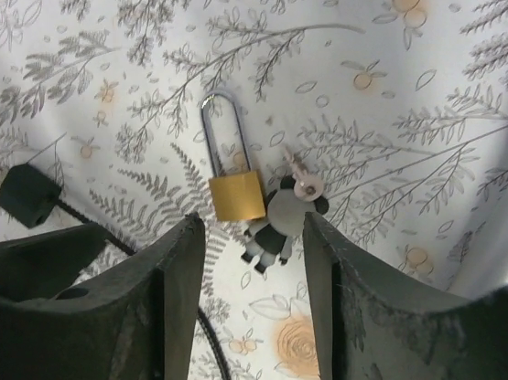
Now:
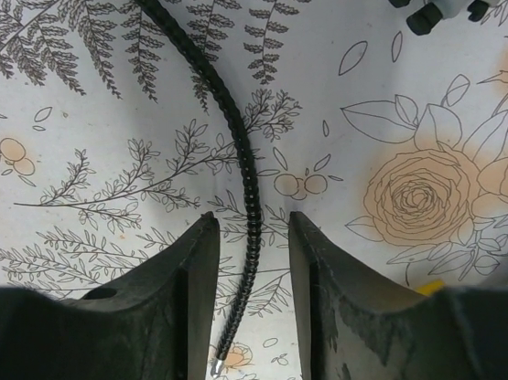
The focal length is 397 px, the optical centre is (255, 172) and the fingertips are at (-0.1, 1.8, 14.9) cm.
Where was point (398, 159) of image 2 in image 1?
[287, 327]
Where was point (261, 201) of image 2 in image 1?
[225, 356]
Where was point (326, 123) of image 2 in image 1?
[244, 312]
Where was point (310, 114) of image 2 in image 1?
[235, 308]
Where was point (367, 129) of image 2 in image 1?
[265, 313]
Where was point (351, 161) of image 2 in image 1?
[264, 330]
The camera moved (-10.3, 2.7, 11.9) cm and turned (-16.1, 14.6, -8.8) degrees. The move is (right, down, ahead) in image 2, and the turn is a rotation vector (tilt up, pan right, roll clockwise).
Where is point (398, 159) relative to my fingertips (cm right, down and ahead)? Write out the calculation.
Match in image 1: (287, 327)
Lens distortion: small
With the camera's turn undone = (287, 327) rotated by (16.1, -14.6, 8.8) degrees = (171, 205)
Disparity in x = 171 - 398 = -227 px
Pixels from centre = 171 - 255 = -84 px
Depth = (focal length × move right - pixels from centre × move ahead) / disparity = (397 × (-10.3) - (-84) × 11.9) / (-227) = (-4089.1 - (-999.6)) / (-227) = -3089.5 / (-227) = 13.6 cm
Right of the camera = (x - centre x) × depth / focal length = (398 - 255) × 13.6 / 397 = 4.9 cm
Down from the camera = (y - centre y) × depth / focal length = (159 - 172) × 13.6 / 397 = -0.4 cm
From the fingertips = (right, down, depth) - fingertips = (4.9, -0.4, 13.6) - (-0.1, 1.8, 14.9) = (5.0, -2.2, -1.3) cm
Between the fingers? no
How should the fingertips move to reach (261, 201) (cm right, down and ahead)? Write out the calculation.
Match in image 1: (225, 356)
Lens distortion: small
With the camera's turn undone = (225, 356) rotated by (16.1, -14.6, 8.8) degrees = (106, 226)
Disparity in x = 106 - 261 = -155 px
Pixels from centre = 106 - 255 = -149 px
Depth = (focal length × move right - pixels from centre × move ahead) / disparity = (397 × (-10.3) - (-149) × 11.9) / (-155) = (-4089.1 - (-1773.1)) / (-155) = -2316 / (-155) = 14.9 cm
Right of the camera = (x - centre x) × depth / focal length = (261 - 255) × 14.9 / 397 = 0.2 cm
Down from the camera = (y - centre y) × depth / focal length = (201 - 172) × 14.9 / 397 = 1.1 cm
From the fingertips = (right, down, depth) - fingertips = (0.2, 1.1, 14.9) - (-0.1, 1.8, 14.9) = (0.3, -0.7, 0.0) cm
Between the fingers? maybe
